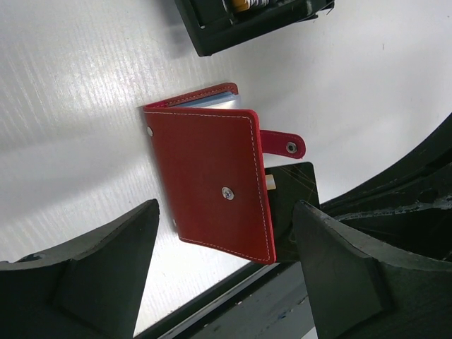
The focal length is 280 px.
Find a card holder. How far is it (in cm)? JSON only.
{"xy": [211, 183], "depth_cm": 17.3}
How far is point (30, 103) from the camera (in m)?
0.149
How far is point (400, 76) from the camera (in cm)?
33.8
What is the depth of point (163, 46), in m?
0.177
